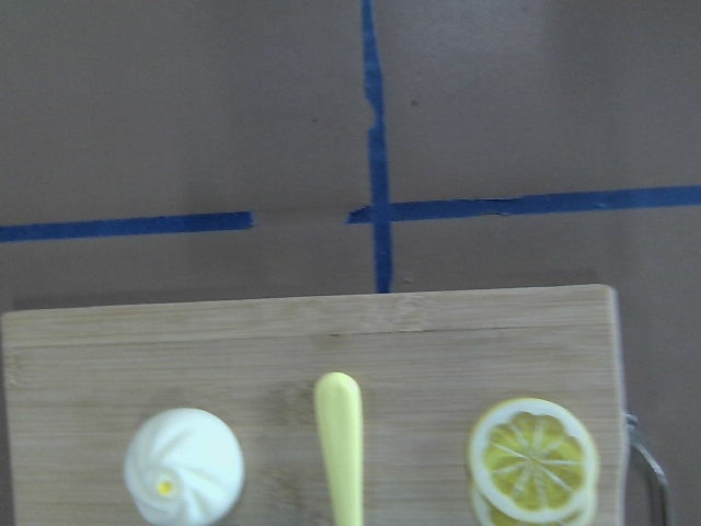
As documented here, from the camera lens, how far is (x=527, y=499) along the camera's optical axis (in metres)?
0.241

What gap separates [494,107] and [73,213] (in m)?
0.246

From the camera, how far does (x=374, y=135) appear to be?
10.80 inches

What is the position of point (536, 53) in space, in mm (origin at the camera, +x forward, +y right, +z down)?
(263, 96, -108)

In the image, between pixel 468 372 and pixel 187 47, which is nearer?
pixel 468 372

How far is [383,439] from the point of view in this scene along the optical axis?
0.843ft

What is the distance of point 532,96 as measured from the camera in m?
0.263

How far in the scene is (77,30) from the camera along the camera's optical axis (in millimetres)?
296

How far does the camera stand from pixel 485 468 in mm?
243

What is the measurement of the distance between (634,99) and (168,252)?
10.34 inches

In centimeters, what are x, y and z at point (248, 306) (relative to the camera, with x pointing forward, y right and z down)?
(26.8, -5.5, 2.4)

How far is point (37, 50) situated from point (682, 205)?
0.369 metres

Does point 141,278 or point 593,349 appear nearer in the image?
point 593,349

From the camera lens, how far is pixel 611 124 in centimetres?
25.8

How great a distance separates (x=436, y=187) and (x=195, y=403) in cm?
17.3

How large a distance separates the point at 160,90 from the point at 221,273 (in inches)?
4.37

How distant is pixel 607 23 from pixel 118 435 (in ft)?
1.108

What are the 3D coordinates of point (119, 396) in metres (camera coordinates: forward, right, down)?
(0.277, -0.127, 0.074)

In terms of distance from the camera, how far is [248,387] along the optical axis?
268 mm

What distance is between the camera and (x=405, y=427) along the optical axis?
256 mm

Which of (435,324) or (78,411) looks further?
(78,411)
